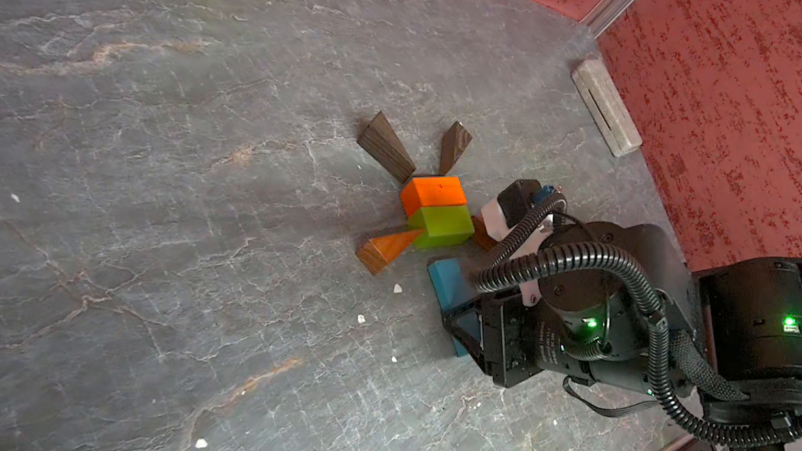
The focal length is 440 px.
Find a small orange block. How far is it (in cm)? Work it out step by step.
Location: (429, 191)
Edges: (401, 199), (461, 186)
Size in pixels = √((461 − 401)² + (199 − 186)²) = 61 px
Real size ≈ 6.5 cm
Depth = focal length × real size / size in pixels = 440 × 6.5 / 61 = 46.9 cm
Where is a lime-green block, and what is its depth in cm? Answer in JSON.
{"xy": [447, 227], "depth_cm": 43.6}
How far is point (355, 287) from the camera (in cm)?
38.7
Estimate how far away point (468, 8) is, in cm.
65.6
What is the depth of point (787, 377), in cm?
23.2
